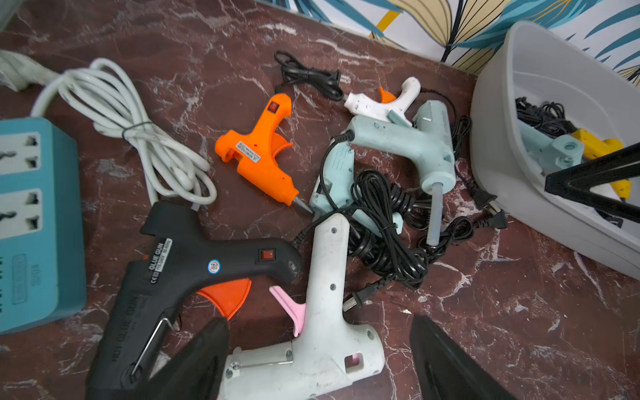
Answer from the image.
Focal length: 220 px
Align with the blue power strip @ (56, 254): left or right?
Left

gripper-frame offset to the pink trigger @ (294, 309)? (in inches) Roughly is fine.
Left: 1 inch, down: 4 inches and forward: 3 inches

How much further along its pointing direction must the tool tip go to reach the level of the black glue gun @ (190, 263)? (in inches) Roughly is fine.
3 inches

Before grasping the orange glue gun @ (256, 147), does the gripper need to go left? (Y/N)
Y

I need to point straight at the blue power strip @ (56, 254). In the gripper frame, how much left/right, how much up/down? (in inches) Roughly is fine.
Left: 8 inches and down: 1 inch

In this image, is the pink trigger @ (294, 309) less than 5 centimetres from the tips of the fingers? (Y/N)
N

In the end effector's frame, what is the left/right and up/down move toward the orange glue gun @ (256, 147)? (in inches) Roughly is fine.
Left: 3 inches and up: 1 inch

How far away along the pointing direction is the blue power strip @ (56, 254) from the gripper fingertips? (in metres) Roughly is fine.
0.07 metres

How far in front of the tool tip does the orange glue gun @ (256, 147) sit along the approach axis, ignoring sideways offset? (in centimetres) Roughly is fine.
18 centimetres

